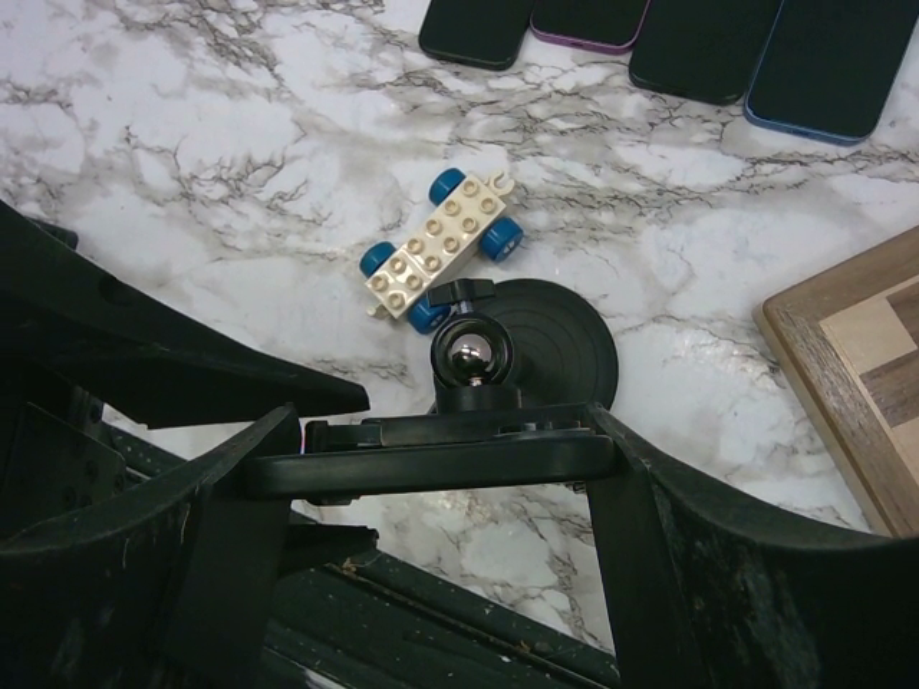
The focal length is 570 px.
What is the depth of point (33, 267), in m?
0.122
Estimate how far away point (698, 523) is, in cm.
7.5
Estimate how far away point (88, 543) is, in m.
0.066
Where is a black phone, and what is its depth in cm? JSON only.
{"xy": [467, 32], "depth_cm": 37.3}
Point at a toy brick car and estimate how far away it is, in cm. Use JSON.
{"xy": [467, 221], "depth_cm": 33.9}
